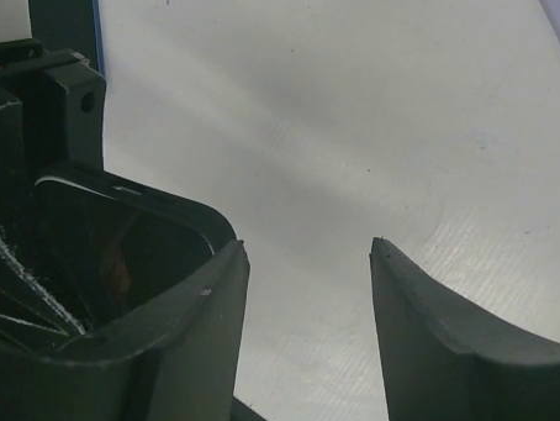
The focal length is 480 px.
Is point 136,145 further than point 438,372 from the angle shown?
Yes

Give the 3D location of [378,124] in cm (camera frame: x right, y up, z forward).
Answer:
(8.4, 7.4, 40.7)

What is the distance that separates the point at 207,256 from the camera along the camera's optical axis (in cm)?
14.9

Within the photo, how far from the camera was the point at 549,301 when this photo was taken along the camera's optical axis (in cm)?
37.5

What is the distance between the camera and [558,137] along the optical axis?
1.220ft

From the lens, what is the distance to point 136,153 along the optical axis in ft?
1.512

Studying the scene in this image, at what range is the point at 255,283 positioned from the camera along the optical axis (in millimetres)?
434

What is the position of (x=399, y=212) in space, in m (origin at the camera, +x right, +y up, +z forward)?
(0.101, -0.002, 0.403)

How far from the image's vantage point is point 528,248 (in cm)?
37.8

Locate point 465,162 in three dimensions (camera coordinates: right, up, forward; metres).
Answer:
(0.155, 0.040, 0.390)

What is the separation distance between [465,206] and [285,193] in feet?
0.504

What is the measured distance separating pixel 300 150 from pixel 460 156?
137 mm

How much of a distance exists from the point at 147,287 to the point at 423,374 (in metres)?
0.109

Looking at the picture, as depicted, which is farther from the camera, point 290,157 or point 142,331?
point 290,157

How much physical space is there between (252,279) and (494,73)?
27.2cm

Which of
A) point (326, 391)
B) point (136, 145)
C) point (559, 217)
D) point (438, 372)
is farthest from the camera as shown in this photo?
point (136, 145)

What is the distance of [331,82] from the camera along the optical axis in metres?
0.416

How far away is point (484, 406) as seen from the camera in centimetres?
5.3

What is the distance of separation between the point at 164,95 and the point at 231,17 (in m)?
0.095

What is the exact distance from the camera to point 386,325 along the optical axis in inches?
4.58

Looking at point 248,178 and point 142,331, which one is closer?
point 142,331

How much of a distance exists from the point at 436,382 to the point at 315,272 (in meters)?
0.351

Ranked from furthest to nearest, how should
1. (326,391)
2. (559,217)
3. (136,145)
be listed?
1. (136,145)
2. (326,391)
3. (559,217)
